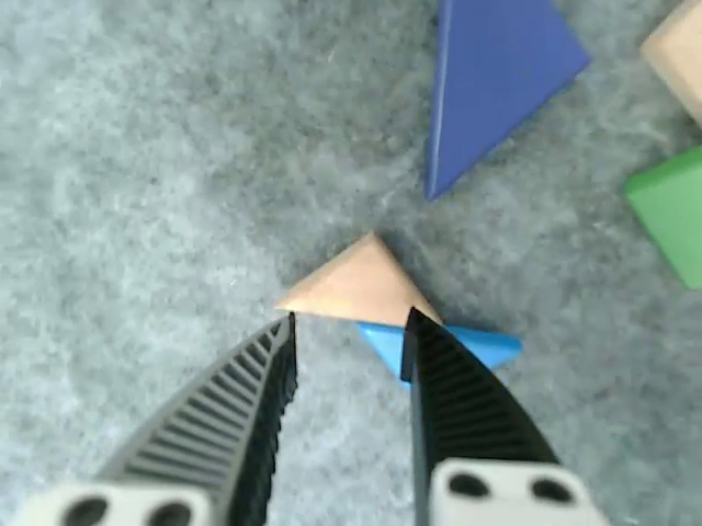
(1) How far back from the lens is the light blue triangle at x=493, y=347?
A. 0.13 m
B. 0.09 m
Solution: A
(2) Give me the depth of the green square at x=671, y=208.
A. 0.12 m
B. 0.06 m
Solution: A
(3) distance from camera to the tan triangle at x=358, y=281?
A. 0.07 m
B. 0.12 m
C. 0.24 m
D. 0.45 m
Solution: B
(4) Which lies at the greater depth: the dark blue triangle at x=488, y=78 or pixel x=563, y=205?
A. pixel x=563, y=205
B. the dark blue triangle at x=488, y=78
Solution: A
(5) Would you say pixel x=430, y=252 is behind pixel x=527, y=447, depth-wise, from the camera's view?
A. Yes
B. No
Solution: A
